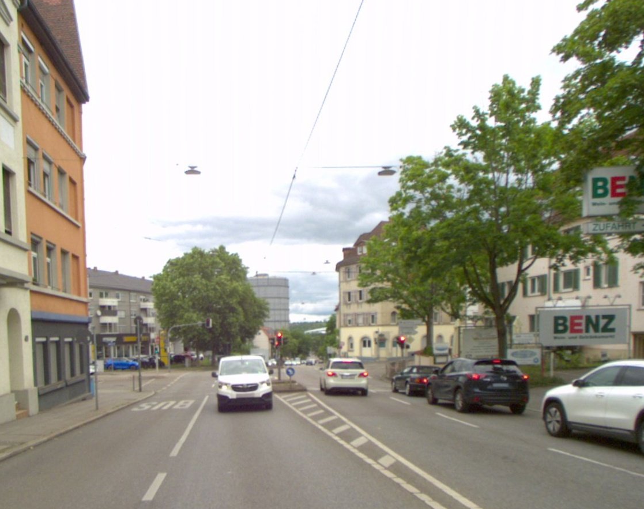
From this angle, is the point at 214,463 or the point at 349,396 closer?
the point at 214,463

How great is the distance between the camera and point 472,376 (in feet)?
51.5

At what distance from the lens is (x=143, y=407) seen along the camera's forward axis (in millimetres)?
19741

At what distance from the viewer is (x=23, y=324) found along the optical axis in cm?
1488

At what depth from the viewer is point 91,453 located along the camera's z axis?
9.19 meters

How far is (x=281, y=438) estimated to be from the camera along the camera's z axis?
426 inches

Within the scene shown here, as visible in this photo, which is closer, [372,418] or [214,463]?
[214,463]

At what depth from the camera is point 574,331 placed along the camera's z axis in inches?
1192

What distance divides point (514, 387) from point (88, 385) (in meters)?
17.3

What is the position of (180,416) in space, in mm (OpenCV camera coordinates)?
(-4575, 5104, 15733)

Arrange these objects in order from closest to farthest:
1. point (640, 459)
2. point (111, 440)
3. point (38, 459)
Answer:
point (38, 459)
point (640, 459)
point (111, 440)

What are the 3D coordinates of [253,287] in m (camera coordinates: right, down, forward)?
(-10.72, 4.87, 79.05)

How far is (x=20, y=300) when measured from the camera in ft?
48.8

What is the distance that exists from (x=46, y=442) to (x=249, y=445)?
4.77 metres

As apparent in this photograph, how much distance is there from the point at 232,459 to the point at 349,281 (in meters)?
65.0

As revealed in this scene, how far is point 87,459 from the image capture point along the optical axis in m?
8.64

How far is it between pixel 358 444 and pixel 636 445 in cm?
440

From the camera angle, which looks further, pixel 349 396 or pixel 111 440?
pixel 349 396

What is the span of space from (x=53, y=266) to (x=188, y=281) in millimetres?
52435

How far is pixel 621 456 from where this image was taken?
9.95m

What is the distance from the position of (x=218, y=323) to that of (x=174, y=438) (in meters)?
59.5

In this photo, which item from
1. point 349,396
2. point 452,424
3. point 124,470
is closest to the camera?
point 124,470

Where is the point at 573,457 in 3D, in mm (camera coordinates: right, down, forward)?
(4326, 3613, 9671)
